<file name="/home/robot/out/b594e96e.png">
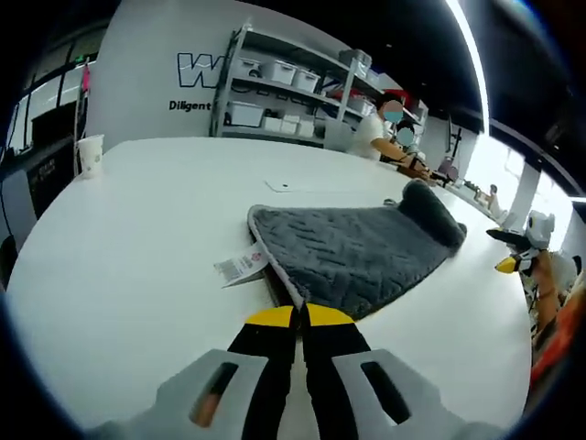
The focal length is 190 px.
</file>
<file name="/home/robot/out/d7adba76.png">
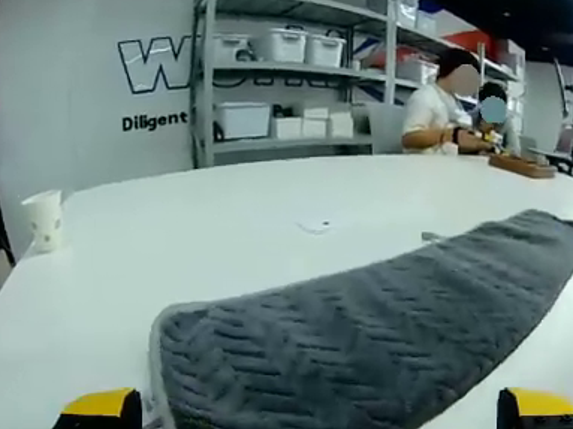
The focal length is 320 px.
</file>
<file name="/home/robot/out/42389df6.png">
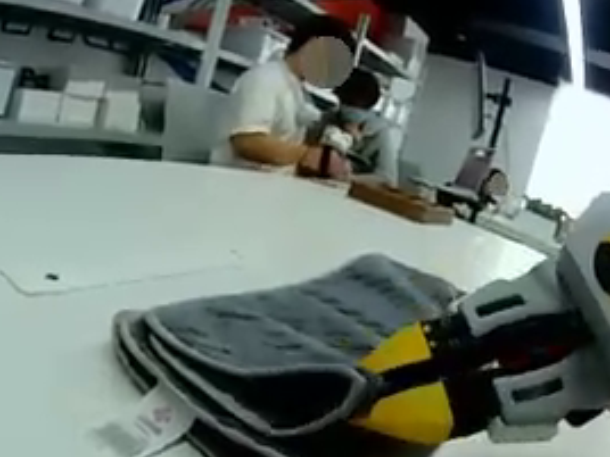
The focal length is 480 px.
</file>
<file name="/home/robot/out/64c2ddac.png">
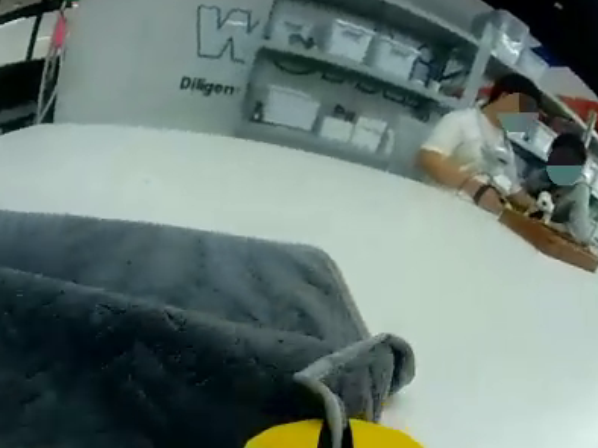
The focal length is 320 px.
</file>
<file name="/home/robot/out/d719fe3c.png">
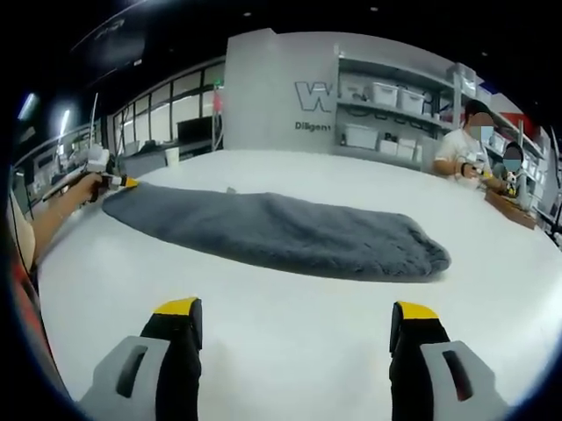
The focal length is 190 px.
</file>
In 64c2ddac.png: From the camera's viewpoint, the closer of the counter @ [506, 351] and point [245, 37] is the counter @ [506, 351].
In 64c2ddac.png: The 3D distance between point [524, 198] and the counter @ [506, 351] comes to 126.6 centimetres.
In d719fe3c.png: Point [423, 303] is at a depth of 14.6 centimetres.
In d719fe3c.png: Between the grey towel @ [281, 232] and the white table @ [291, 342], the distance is 14.6 centimetres.
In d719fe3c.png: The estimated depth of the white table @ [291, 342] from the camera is 12.2 centimetres.
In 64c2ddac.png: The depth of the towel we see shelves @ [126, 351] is 12.9 centimetres.
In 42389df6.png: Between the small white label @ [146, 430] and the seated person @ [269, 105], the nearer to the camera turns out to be the small white label.
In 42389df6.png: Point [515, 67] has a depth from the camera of 592.2 centimetres.
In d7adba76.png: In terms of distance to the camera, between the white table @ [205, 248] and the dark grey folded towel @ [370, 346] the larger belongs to the white table.
